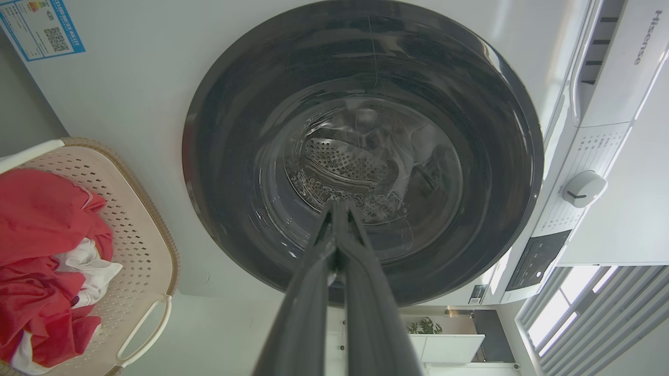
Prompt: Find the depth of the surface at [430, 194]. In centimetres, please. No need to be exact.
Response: 35 centimetres.

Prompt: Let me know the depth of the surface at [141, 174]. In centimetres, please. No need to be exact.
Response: 38 centimetres.

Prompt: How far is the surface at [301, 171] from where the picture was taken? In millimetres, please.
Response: 388 millimetres.

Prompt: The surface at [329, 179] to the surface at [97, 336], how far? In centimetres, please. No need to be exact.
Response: 44 centimetres.

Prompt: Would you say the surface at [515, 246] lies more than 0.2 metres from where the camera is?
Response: Yes.

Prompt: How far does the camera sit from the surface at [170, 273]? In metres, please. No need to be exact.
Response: 0.43 metres.

